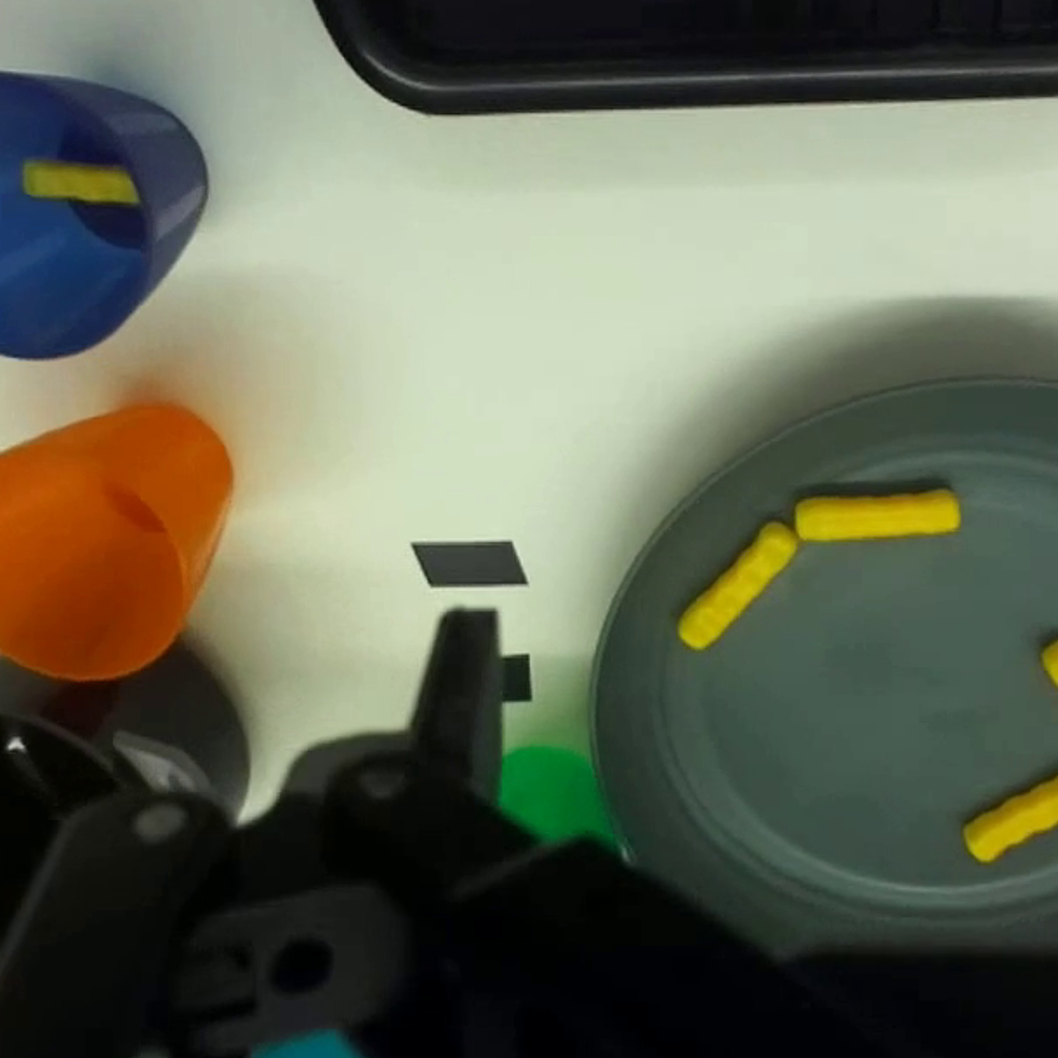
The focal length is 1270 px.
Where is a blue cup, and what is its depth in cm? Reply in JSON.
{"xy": [33, 271], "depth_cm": 39.9}
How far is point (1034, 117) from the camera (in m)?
0.385
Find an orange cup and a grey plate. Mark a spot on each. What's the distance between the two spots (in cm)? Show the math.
Orange cup: pixel (79, 518), depth ≈ 44.6 cm
Grey plate: pixel (805, 749), depth ≈ 47.3 cm
Offset across the image ≈ 27.3 cm
Depth offset = 47.3 - 44.6 = 2.7 cm
Distance = sqrt(offset across the image^2 + depth offset^2) = sqrt(27.3^2 + 2.7^2) = 27.4 cm
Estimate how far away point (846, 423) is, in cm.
40.0
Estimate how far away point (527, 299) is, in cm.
42.2
